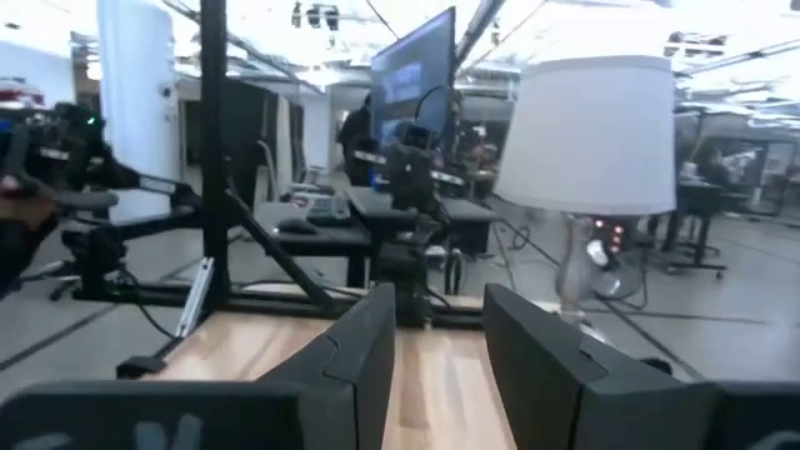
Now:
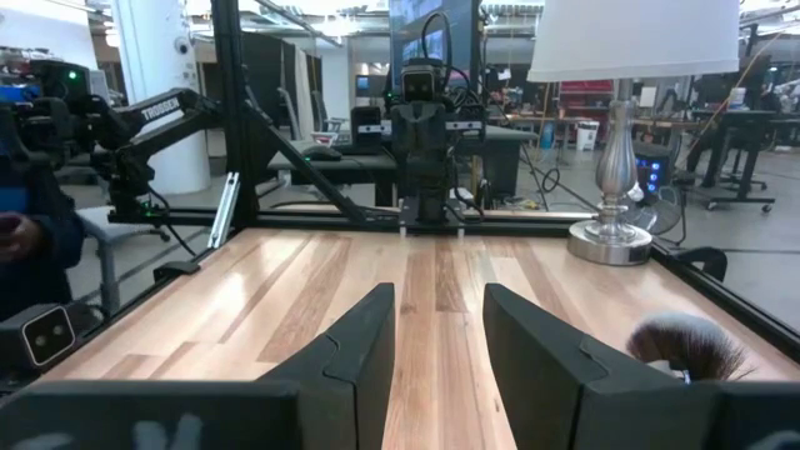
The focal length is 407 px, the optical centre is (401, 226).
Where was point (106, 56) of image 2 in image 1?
[85, 88]
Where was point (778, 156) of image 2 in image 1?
[729, 223]
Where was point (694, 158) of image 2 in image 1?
[654, 221]
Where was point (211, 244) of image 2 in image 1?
[179, 333]
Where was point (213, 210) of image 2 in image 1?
[183, 289]
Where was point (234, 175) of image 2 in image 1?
[209, 260]
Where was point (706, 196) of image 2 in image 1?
[665, 261]
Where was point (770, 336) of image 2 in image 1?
out of view
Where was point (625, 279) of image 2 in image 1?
hidden
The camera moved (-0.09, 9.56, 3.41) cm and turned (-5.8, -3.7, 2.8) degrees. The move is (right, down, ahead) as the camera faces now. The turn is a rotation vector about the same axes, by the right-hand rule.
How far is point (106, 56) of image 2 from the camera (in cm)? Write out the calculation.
Same point in image 1: (85, 88)
Lens distortion: small
With the camera's turn undone = (85, 88) rotated by (5.8, 3.7, -2.8) degrees = (107, 63)
Shift in y = 63 - 56 = 7 px, too small to triangulate
Estimated depth ≈ 400.5 cm
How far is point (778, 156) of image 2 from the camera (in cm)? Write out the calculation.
Same point in image 1: (729, 223)
Lens distortion: small
With the camera's turn undone = (729, 223) rotated by (5.8, 3.7, -2.8) degrees = (776, 162)
Shift in y = 162 - 156 = 6 px, too small to triangulate
Estimated depth ≈ 474.3 cm
